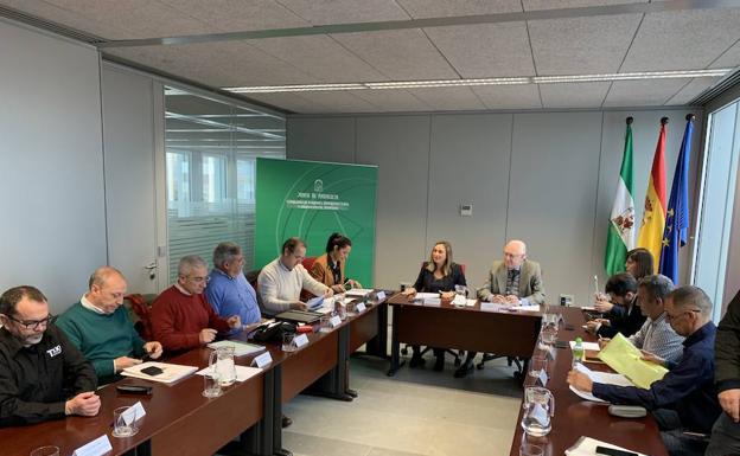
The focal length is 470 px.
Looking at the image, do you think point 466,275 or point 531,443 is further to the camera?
point 466,275

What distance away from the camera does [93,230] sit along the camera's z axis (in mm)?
3361

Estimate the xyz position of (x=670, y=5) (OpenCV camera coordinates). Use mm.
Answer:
(1491, -1106, 2322)

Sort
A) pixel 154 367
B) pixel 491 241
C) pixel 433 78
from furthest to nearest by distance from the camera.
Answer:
pixel 491 241 > pixel 433 78 > pixel 154 367

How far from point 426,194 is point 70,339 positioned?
4331mm

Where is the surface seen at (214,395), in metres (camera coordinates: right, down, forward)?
(-0.71, 0.76, 2.14)

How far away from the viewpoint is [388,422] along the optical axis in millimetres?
3445

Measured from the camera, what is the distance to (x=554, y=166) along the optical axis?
5.48 m

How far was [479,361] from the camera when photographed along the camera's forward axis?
189 inches

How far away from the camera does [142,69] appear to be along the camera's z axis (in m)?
4.04

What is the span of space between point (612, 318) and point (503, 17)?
2312 mm

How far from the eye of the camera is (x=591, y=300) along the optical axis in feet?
18.0

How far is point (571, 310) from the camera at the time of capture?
4043mm

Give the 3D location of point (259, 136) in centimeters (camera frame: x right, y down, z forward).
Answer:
(-139, -114, 586)

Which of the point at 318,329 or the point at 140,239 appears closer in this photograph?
the point at 318,329

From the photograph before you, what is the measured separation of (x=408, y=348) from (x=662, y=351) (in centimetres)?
293

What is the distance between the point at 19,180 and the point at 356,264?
149 inches

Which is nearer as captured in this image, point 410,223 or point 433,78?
point 433,78

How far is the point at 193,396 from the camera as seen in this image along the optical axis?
2.11 metres

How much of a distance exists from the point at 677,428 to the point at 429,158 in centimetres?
423

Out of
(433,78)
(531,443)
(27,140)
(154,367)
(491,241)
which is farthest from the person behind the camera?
(491,241)

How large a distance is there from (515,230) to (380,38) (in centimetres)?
343

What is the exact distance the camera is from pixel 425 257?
606 centimetres
